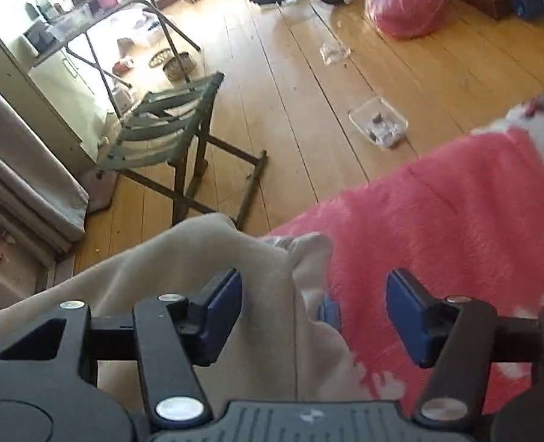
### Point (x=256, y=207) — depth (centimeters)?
118.9

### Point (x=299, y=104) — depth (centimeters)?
142.5

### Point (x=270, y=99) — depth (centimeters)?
152.0

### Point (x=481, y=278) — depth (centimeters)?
24.9

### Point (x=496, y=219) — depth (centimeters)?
26.7

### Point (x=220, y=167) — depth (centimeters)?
137.1

